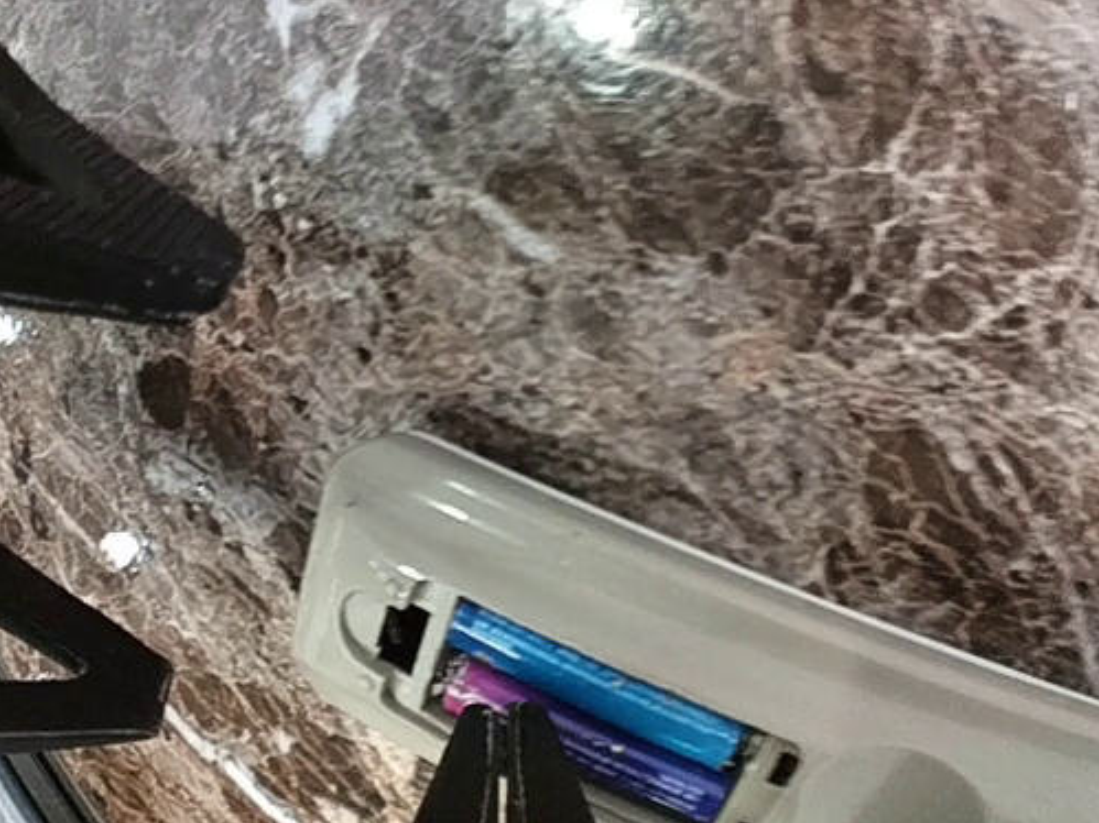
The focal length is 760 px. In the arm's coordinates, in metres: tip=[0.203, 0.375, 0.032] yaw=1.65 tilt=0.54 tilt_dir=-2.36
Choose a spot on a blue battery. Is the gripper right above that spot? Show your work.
Blue battery: pixel (668, 722)
Spot straight below the gripper: (557, 666)
Gap right in the picture ≈ 0.021 m
Gap up in the picture ≈ 0.004 m
Picture right, in the arm's axes = (cos(yaw), sin(yaw)) = (cos(1.65), sin(1.65)) = (-0.079, 0.997)
Picture up, in the arm's axes = (-sin(yaw), cos(yaw)) = (-0.997, -0.079)
Move = gap right * picture right + gap up * picture up = 0.021 * (-0.079, 0.997) + 0.004 * (-0.997, -0.079) = (-0.006, 0.021) m
New position = tip + move = (0.203, 0.375) + (-0.006, 0.021) = (0.197, 0.396) m
Distance to move = sqrt((-0.006)^2 + 0.021^2) = 0.022 m
Lined up (within 0.02 m)? 0.022 >= 0.02, so no
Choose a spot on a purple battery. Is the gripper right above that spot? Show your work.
Purple battery: pixel (615, 758)
Spot straight below the gripper: (557, 666)
Gap right in the picture ≈ 0.015 m
Gap up in the picture ≈ -0.002 m
Picture right, in the arm's axes = (cos(yaw), sin(yaw)) = (cos(1.65), sin(1.65)) = (-0.079, 0.997)
Picture up, in the arm's axes = (-sin(yaw), cos(yaw)) = (-0.997, -0.079)
Move = gap right * picture right + gap up * picture up = 0.015 * (-0.079, 0.997) + (-0.002) * (-0.997, -0.079) = (0.001, 0.015) m
New position = tip + move = (0.203, 0.375) + (0.001, 0.015) = (0.204, 0.390) m
Distance to move = sqrt(0.001^2 + 0.015^2) = 0.015 m
Lined up (within 0.02 m)? 0.015 < 0.02, so yes
